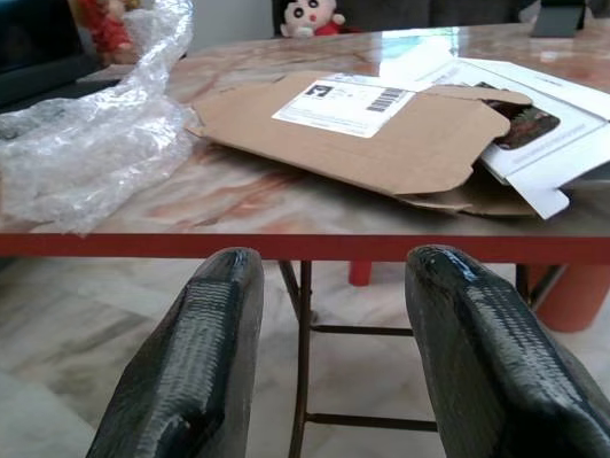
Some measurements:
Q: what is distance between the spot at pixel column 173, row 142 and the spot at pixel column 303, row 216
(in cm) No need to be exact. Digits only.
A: 15
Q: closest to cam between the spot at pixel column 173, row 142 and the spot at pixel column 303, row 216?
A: spot at pixel column 303, row 216
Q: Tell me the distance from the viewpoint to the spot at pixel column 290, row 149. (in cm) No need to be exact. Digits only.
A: 34
